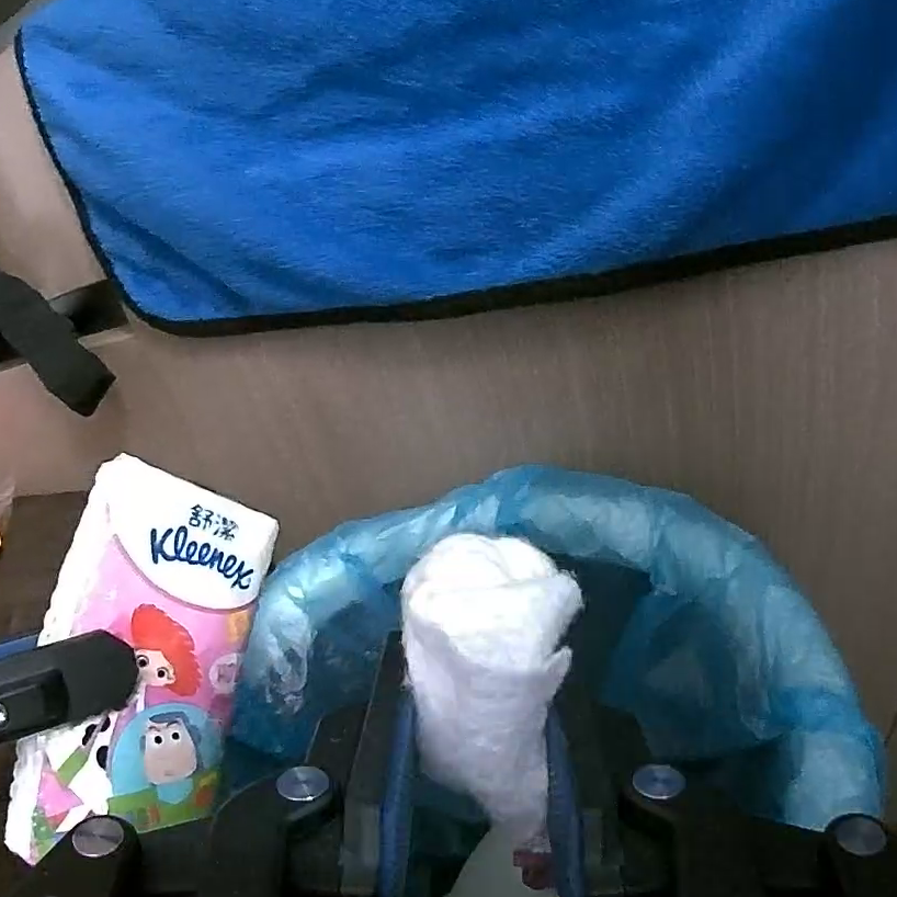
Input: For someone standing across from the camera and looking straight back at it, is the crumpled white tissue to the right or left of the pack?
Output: left
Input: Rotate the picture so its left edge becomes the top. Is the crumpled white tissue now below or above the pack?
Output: below
